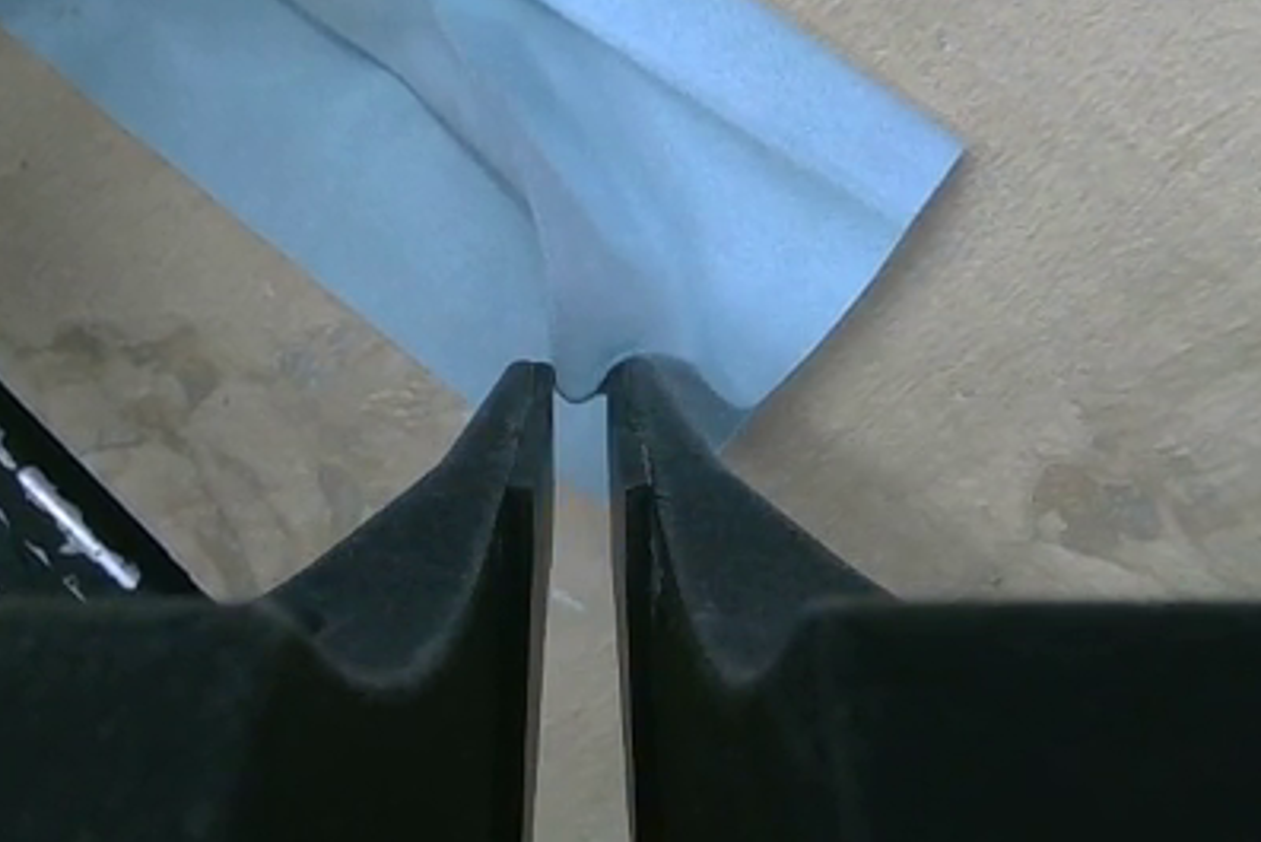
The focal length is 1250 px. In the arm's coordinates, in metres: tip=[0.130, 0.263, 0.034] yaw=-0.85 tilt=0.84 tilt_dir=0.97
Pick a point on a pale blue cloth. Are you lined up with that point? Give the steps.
Pale blue cloth: at (516, 125)
Where the gripper would land if it went straight down: (626, 355)
Error right in the image ≈ -0.015 m
Error up in the image ≈ 0.032 m
Image right, in the arm's axes = (cos(yaw), sin(yaw)) = (cos(-0.85), sin(-0.85)) = (0.660, -0.751)
Image up, in the arm's axes = (-sin(yaw), cos(yaw)) = (0.751, 0.660)
Move = error right * image right + error up * image up = -0.015 * (0.660, -0.751) + 0.032 * (0.751, 0.660) = (0.014, 0.032) m
Target = tip + move = (0.130, 0.263) + (0.014, 0.032) = (0.144, 0.295) m
Length of the move = sqrt(0.014^2 + 0.032^2) = 0.035 m
Lined up (within 0.02 m)? 0.035 >= 0.02, so no
